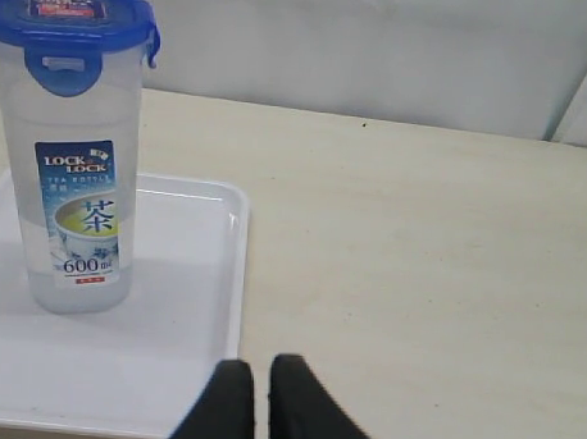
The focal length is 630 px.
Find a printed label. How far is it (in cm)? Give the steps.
Pixel: (76, 172)
Endpoints: (45, 216), (117, 209)
Size in pixels = √((117 - 45)² + (216 - 209)²) = 72 px
Actual size ≈ 3.7 cm
Distance from the camera = focal length · actual size / size in pixels = 630 · 3.7 / 72 = 32.4 cm
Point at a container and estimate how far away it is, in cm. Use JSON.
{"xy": [67, 45], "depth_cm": 26.8}
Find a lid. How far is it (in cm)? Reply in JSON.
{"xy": [85, 22], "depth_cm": 27.8}
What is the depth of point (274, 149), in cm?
61.7
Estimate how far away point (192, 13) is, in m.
0.658
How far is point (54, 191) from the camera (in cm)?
32.3
